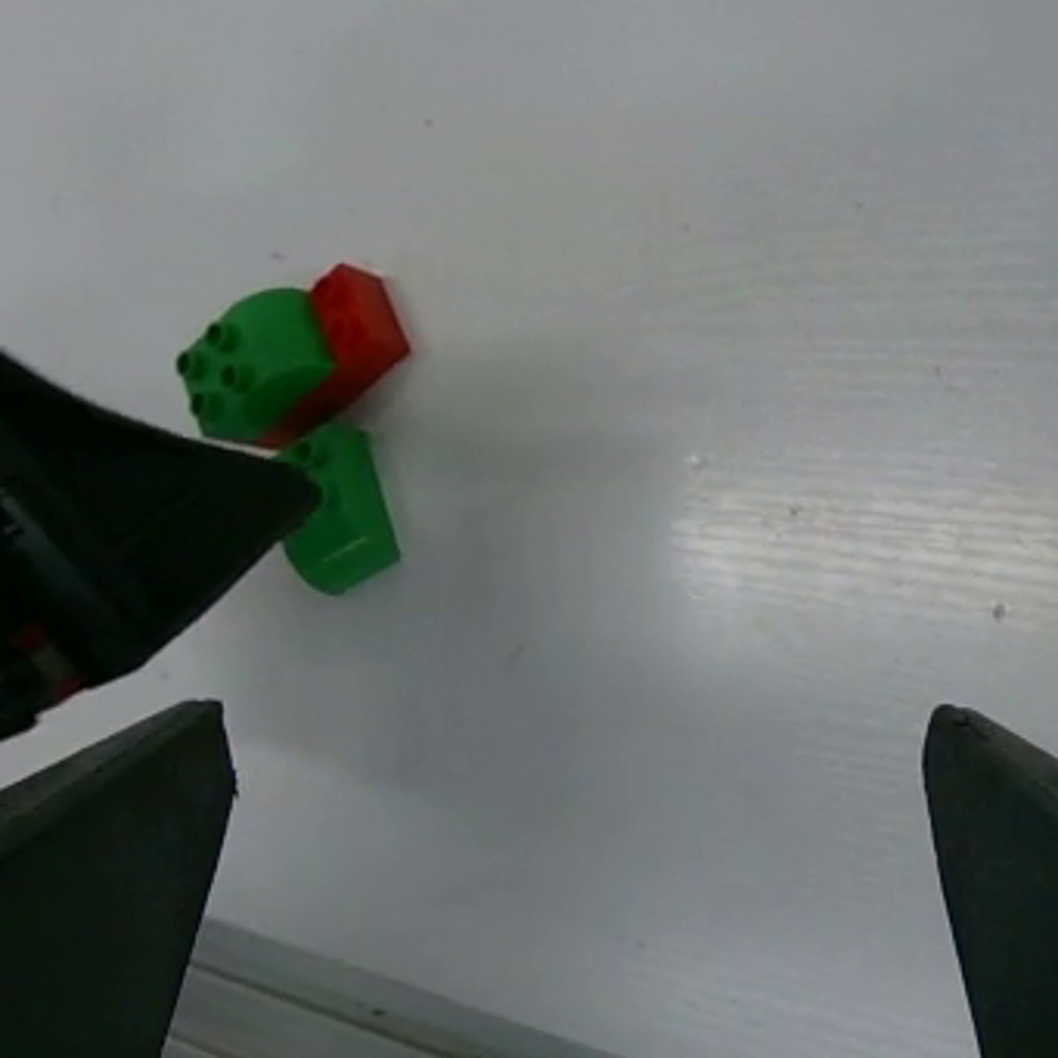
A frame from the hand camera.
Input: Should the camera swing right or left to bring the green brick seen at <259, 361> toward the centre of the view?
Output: left
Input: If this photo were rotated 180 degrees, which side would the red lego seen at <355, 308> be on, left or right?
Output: right
